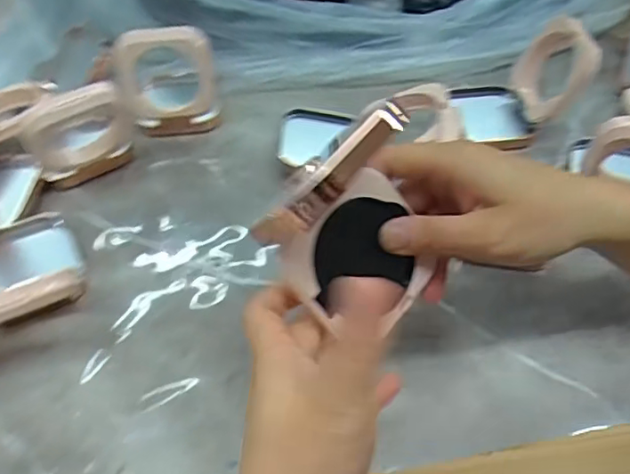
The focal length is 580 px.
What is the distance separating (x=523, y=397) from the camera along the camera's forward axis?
369 mm

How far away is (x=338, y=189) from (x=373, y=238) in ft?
0.256

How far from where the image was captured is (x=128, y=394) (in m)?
0.375

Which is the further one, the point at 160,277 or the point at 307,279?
the point at 160,277

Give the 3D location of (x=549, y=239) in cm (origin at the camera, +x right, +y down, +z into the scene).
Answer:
(11.7, 0.1, 29.1)

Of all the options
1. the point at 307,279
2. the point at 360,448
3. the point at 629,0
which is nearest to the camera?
the point at 360,448

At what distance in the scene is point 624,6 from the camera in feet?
2.004

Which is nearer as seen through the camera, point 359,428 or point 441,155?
point 359,428

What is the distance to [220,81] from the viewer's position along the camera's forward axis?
55.9 cm

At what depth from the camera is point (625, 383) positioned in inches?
14.68

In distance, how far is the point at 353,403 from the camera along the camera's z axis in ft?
0.686

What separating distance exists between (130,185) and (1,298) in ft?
0.616

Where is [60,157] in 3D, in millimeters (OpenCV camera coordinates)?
(-200, -62, 458)

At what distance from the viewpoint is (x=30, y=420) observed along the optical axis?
0.360 meters

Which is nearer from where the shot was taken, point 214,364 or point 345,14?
point 214,364

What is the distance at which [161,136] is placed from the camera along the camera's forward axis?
0.528 metres

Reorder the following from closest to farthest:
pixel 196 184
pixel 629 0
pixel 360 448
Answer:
pixel 360 448
pixel 196 184
pixel 629 0

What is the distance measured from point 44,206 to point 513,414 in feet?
1.281

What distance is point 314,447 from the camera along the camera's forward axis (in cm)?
20.7

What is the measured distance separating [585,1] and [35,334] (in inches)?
23.16

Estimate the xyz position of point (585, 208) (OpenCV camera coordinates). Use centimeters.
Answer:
(13.5, -1.4, 29.2)

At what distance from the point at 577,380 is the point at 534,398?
33mm

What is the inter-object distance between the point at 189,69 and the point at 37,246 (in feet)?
0.727
